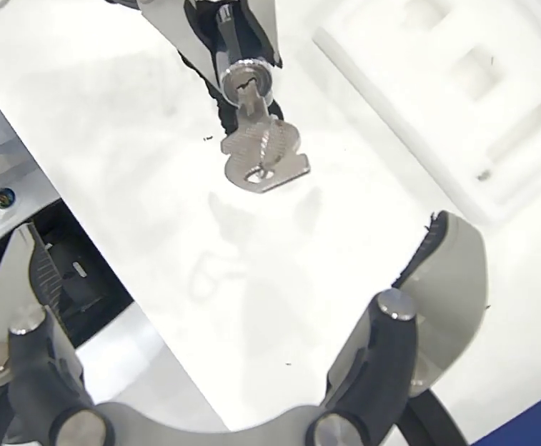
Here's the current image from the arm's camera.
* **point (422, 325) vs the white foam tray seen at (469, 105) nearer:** Point (422, 325)
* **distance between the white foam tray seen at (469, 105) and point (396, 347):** 41.4 centimetres
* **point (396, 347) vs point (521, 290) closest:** Point (396, 347)
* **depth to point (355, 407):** 6.8 centimetres
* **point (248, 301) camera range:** 45.3 centimetres
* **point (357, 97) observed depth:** 43.0 centimetres
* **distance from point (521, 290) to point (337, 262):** 23.4 centimetres
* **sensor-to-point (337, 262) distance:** 45.1 centimetres
